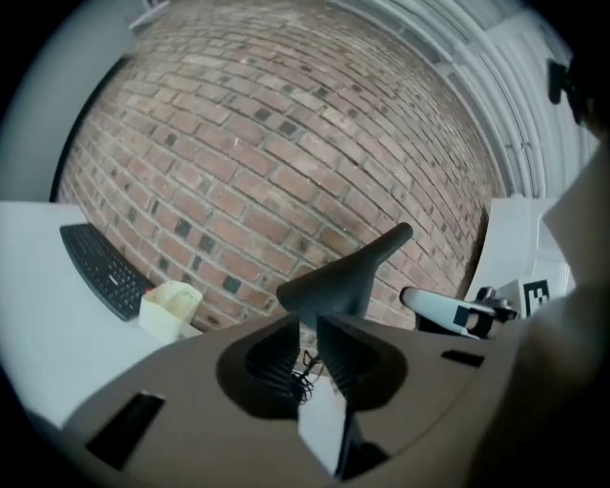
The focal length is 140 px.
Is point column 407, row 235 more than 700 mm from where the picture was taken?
No.
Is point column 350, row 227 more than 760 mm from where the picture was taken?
No.
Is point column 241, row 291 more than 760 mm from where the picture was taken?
No.
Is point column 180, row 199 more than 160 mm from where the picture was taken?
Yes.
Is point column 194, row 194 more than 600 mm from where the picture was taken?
No.
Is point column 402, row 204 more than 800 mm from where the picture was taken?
No.
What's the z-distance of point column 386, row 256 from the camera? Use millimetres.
252 mm.
